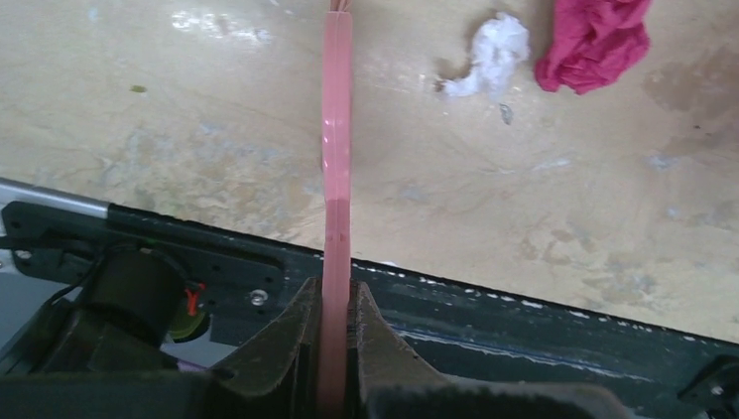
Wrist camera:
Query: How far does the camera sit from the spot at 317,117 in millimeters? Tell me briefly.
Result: Approximately 260 mm.
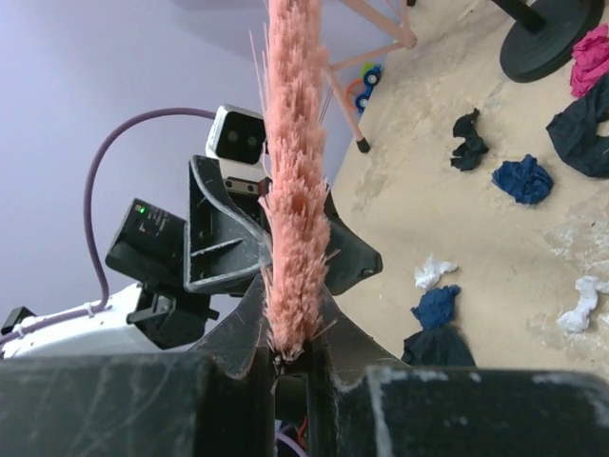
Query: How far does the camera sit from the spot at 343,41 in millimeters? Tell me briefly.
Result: Approximately 860 mm.
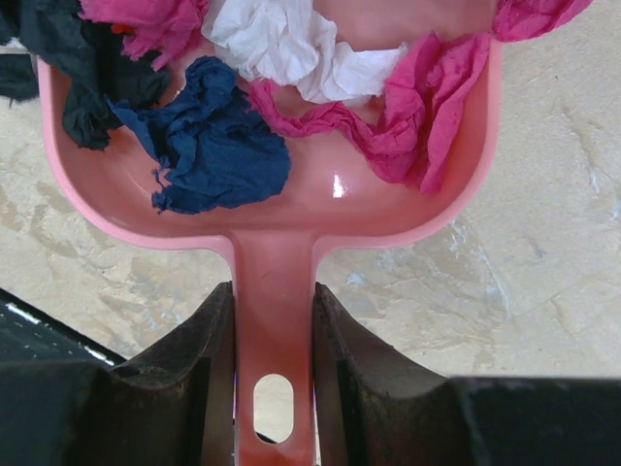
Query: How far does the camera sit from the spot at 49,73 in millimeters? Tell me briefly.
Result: Approximately 117 mm.
